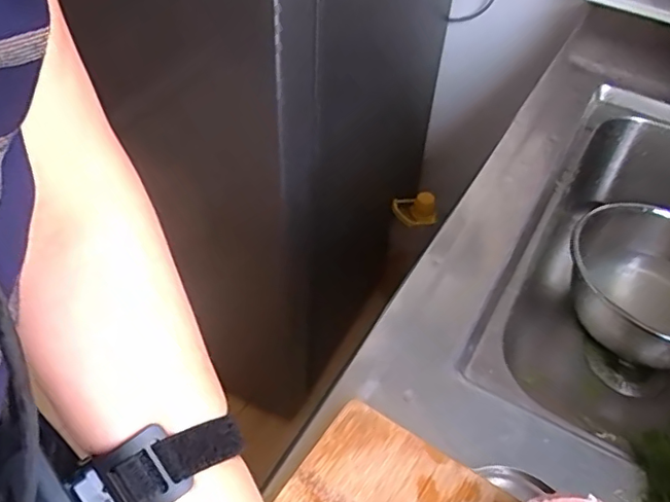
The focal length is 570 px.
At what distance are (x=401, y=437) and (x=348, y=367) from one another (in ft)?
0.27

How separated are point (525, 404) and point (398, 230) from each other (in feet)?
3.26

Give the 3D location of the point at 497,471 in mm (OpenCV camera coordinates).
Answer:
(120, 162, 414)

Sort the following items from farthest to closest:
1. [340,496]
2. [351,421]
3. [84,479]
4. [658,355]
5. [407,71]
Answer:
1. [407,71]
2. [658,355]
3. [351,421]
4. [340,496]
5. [84,479]

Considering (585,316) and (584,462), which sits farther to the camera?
(585,316)

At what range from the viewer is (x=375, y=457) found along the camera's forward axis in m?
0.41

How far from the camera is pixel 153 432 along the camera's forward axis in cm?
27.3

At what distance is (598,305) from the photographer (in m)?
0.72

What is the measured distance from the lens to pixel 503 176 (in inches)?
27.37

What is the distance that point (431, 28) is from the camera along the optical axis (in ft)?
4.00

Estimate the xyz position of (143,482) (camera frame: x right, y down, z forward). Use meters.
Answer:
(-0.086, 0.105, 0.263)

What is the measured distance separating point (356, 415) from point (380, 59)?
1058mm

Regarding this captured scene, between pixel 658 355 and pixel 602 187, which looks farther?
pixel 602 187

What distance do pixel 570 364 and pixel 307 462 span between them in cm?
58.0

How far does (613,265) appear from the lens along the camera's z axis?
891 millimetres

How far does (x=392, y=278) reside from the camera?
1468 mm

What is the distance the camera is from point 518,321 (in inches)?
36.31

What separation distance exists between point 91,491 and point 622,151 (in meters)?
0.86

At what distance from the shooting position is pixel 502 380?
49.9 cm

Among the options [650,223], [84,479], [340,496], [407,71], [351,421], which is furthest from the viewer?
[407,71]

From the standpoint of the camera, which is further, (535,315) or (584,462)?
(535,315)

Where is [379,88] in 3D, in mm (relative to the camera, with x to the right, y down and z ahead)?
(106, -385, 1353)

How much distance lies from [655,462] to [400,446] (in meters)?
0.20
